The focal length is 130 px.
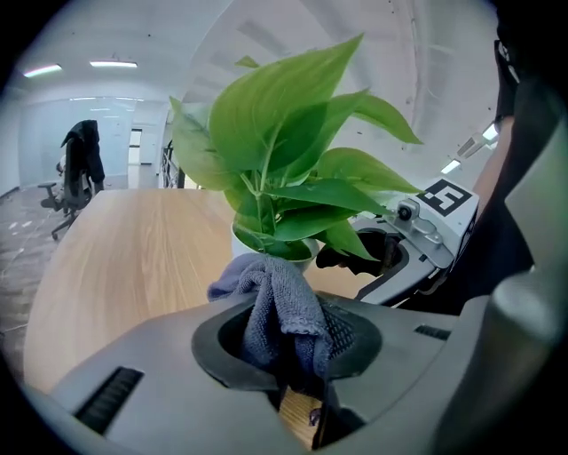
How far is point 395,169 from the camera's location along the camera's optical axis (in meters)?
3.835

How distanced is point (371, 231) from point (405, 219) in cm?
5.1

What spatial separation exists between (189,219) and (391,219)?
436mm

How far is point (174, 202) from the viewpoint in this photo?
38.3 cm

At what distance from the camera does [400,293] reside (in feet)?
0.297

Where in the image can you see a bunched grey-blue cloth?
[281, 307]

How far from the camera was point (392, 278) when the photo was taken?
101 millimetres

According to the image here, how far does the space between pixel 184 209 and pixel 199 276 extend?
0.286m

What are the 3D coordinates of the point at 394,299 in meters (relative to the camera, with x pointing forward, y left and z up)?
(0.092, -0.100, -0.064)

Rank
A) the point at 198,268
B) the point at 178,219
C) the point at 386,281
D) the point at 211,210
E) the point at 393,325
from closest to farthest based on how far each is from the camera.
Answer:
the point at 393,325 → the point at 386,281 → the point at 198,268 → the point at 178,219 → the point at 211,210

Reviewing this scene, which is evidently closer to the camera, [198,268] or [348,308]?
[348,308]

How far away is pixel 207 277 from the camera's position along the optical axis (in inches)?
7.14

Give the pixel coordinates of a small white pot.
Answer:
(301, 258)

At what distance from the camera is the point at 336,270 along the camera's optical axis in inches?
11.77

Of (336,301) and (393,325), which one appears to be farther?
(336,301)

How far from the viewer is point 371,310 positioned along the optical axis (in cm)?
6.3

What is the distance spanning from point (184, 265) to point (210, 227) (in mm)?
149

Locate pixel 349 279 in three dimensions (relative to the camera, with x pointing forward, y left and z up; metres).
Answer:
(0.277, -0.150, -0.119)

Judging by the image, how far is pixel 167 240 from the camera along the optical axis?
0.217 metres
